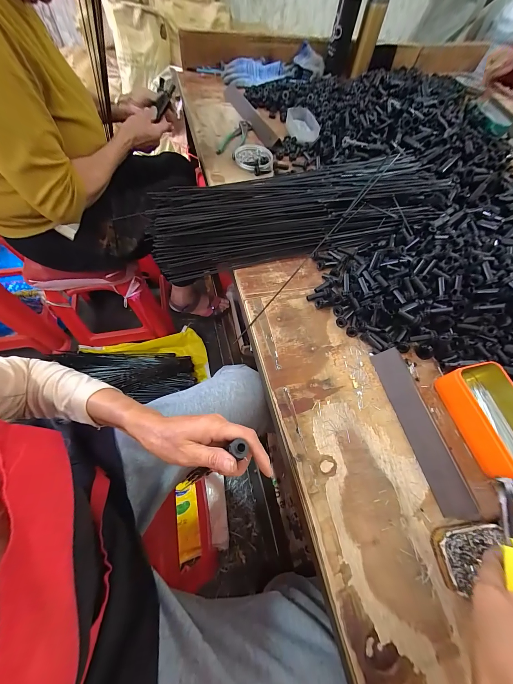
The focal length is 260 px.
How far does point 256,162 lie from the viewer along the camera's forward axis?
62.0 cm

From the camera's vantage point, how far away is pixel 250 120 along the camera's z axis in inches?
26.71

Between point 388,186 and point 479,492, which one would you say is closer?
point 479,492

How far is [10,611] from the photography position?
16.4 centimetres

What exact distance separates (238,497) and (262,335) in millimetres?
776

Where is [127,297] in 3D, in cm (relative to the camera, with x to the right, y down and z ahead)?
(-45.0, -15.5, 90.5)

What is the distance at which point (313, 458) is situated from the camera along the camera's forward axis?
33.5 centimetres

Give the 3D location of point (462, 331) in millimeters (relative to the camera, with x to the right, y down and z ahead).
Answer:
(335, -17, 420)

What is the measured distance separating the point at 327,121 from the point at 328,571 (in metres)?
0.923

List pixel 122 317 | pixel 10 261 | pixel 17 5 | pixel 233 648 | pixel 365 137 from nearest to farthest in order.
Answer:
pixel 233 648 → pixel 17 5 → pixel 365 137 → pixel 10 261 → pixel 122 317

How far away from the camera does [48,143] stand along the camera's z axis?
47.0 cm

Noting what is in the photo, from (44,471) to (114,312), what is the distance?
1436mm

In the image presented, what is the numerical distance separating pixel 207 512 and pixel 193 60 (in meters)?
1.426

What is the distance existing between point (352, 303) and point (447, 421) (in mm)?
223

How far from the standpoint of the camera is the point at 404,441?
1.154ft

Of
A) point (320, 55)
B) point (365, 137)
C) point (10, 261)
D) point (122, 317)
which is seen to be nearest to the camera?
point (365, 137)

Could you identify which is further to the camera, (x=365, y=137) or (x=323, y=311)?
(x=365, y=137)

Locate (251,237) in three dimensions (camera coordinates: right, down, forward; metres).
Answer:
(-0.008, -0.191, 0.474)

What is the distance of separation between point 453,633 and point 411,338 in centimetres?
34.4

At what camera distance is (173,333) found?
1.142 metres

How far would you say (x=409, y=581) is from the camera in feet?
0.931

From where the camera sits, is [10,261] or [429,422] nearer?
[429,422]

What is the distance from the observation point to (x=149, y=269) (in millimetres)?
1119
